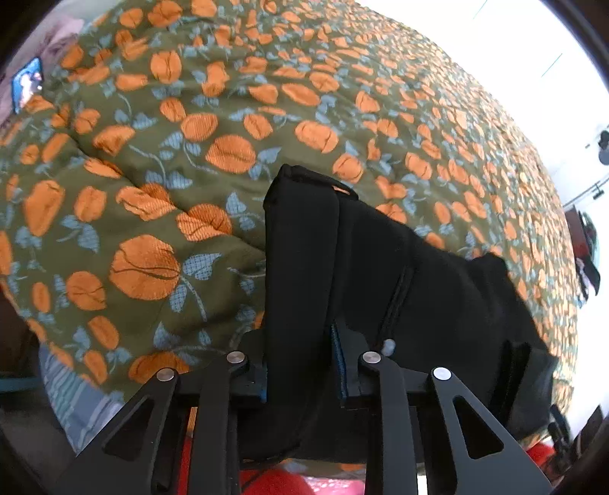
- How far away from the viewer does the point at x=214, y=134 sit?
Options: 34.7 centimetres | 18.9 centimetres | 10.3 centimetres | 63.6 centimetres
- 18.9 centimetres
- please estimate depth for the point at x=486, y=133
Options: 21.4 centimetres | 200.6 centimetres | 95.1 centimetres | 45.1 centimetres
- 45.1 centimetres
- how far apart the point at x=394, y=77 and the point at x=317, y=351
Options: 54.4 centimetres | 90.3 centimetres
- 54.4 centimetres
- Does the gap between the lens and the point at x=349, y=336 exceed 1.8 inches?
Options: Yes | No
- Yes
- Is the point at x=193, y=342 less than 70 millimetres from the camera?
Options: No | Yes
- No
